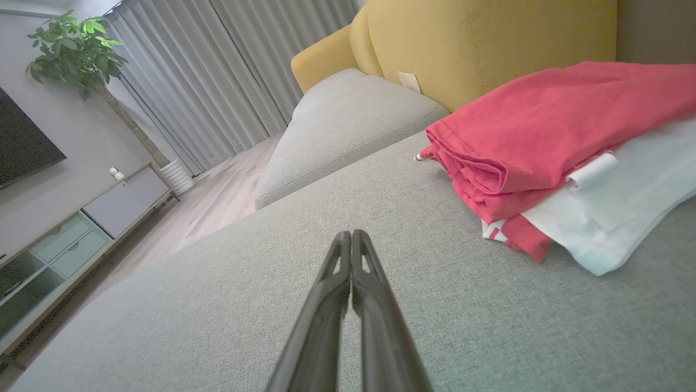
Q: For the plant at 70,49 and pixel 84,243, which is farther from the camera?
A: the plant at 70,49
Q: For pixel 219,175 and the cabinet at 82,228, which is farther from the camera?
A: pixel 219,175
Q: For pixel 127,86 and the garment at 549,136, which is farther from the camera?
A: pixel 127,86
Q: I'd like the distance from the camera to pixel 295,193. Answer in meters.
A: around 0.471m
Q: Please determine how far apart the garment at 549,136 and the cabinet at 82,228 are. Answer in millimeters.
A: around 2702mm
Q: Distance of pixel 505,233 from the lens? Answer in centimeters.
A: around 17.8cm
